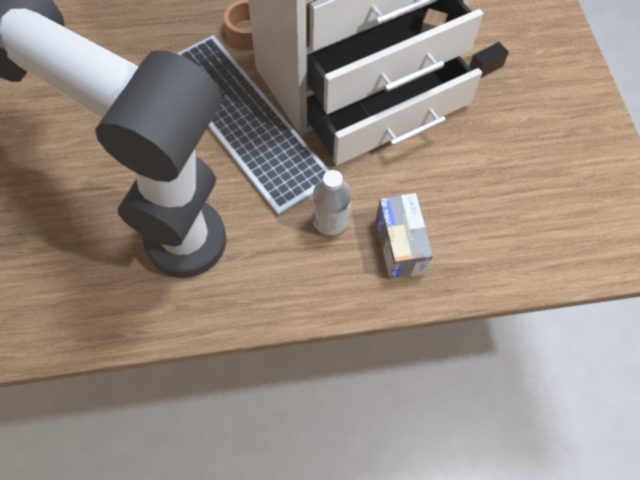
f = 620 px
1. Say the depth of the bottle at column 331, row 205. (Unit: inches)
40.4 inches
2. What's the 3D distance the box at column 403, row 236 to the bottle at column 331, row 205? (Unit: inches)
5.2 inches
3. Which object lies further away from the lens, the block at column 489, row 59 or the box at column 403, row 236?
The block
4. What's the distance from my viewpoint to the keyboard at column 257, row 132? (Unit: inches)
47.4 inches
